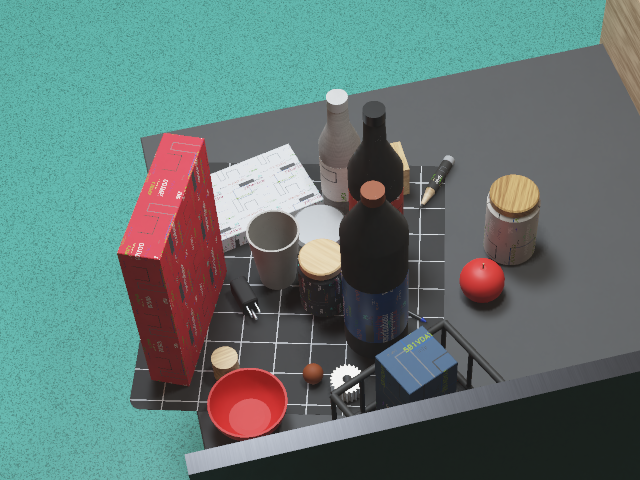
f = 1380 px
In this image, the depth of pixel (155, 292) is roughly 1.7 meters.
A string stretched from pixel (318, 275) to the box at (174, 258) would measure 0.2 meters.
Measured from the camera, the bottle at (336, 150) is 1.9 meters away.
